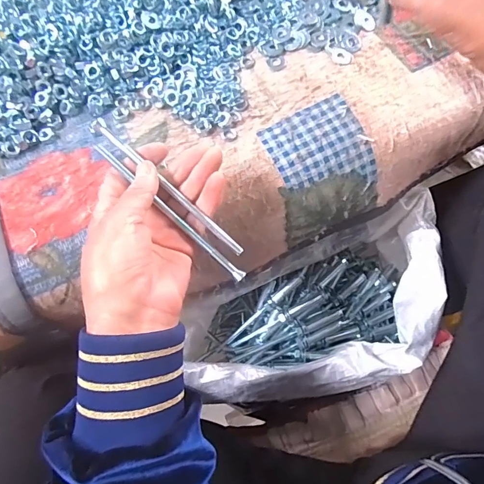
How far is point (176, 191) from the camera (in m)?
0.285
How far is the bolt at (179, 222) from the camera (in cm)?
28.8
